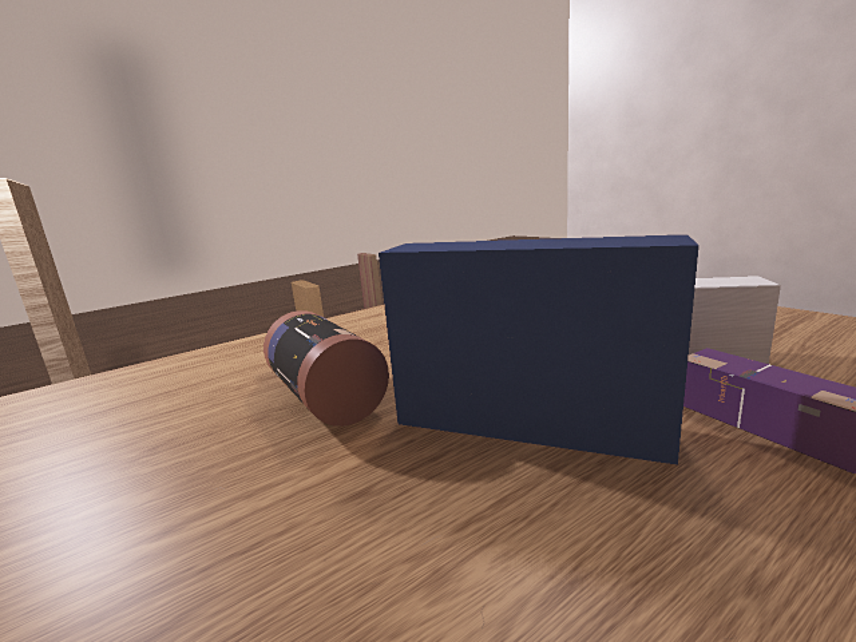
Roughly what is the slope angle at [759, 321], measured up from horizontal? around 90°
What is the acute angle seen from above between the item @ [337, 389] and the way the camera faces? around 32°
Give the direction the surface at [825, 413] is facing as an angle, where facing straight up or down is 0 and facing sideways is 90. around 90°
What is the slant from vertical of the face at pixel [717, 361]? around 88°
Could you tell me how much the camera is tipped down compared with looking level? around 17°
